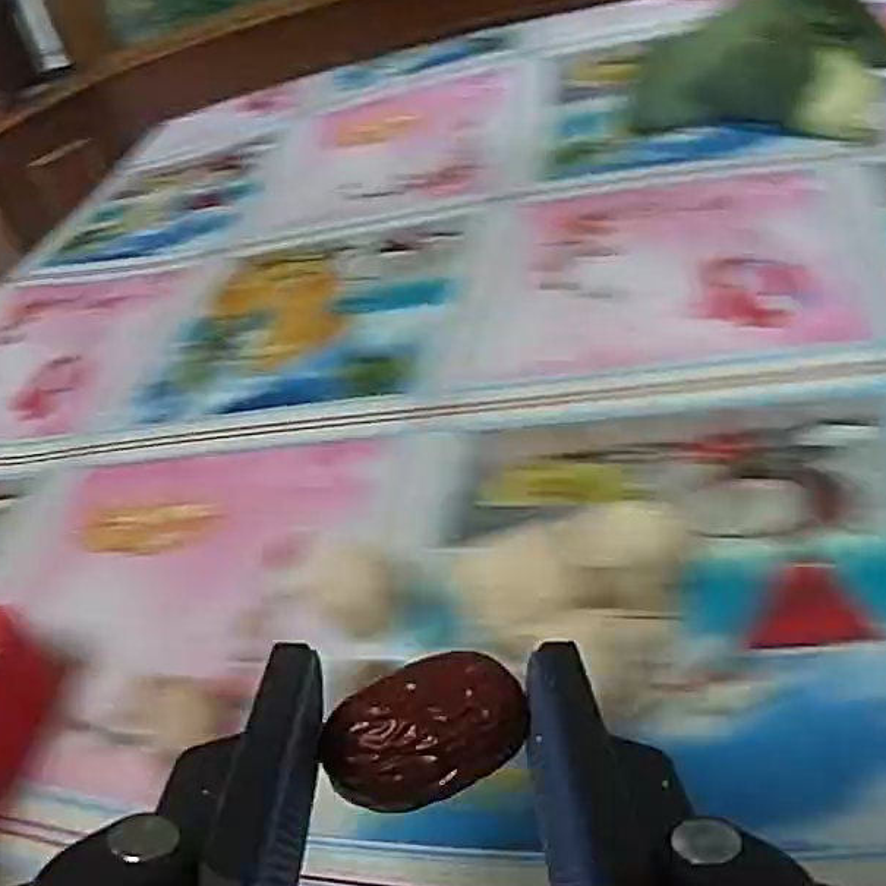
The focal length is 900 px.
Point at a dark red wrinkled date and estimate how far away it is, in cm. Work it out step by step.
Location: (423, 732)
Opposite edges: (393, 671), (454, 793)
Size in the image = √((454 - 393)² + (793 - 671)²) = 136 px
Real size ≈ 1.8 cm
Distance from the camera = focal length × real size / size in the image = 900 × 1.8 / 136 = 11.9 cm
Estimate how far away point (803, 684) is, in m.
0.166
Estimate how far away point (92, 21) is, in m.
1.302
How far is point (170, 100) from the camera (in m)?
1.329
